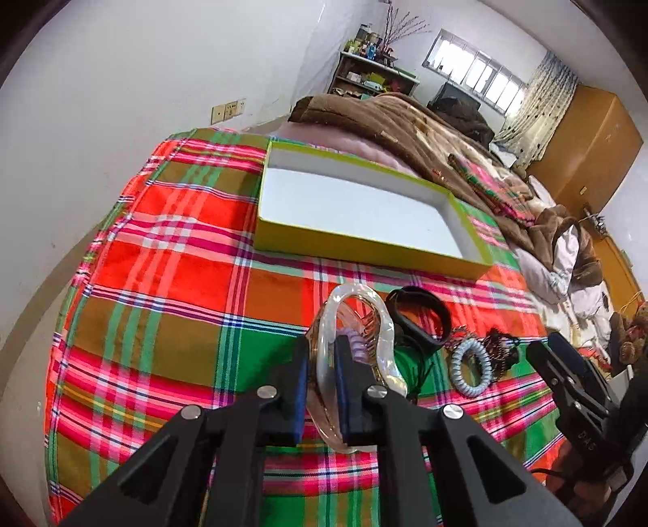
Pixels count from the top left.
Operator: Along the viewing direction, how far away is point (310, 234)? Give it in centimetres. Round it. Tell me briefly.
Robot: Point (310, 234) lies at roughly 19 cm from the camera.
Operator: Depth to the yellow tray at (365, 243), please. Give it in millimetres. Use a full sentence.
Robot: The distance from the camera to the yellow tray at (365, 243) is 205 mm.
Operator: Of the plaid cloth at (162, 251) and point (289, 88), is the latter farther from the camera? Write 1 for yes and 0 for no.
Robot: 1
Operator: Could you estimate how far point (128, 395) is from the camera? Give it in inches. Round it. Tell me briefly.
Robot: The z-distance from the camera to point (128, 395) is 4 in.
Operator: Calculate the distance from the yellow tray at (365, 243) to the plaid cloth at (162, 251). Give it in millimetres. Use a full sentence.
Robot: The real-world distance between the yellow tray at (365, 243) and the plaid cloth at (162, 251) is approximately 166 mm.
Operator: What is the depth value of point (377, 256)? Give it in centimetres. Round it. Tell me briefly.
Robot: From the lens, point (377, 256) is about 22 cm away.
